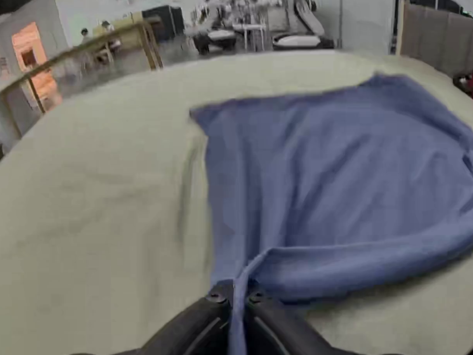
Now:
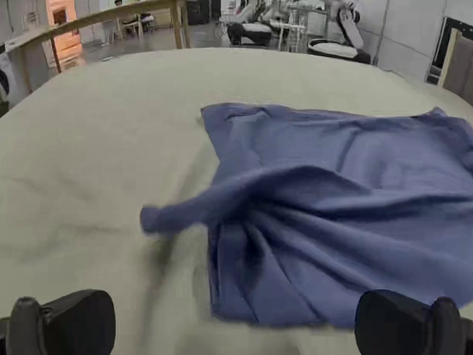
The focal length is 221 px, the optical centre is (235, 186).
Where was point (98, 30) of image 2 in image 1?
[69, 64]
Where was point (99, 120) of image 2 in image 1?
[109, 134]
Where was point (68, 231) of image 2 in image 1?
[112, 202]
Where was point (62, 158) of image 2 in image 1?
[89, 164]
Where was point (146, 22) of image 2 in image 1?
[114, 48]
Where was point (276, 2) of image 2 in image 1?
[235, 7]
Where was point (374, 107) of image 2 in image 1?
[326, 84]
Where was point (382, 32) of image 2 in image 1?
[341, 15]
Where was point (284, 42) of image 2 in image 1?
[249, 43]
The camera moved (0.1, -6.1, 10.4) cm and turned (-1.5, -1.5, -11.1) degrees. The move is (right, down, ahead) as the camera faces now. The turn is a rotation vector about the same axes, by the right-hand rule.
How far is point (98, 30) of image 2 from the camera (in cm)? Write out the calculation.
Same point in image 1: (69, 64)
Lens distortion: too large to triangulate
Depth by eye ≈ 436.0 cm
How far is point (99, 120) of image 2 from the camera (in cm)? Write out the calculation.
Same point in image 1: (109, 134)
Lens distortion: too large to triangulate
Depth by eye ≈ 33.4 cm
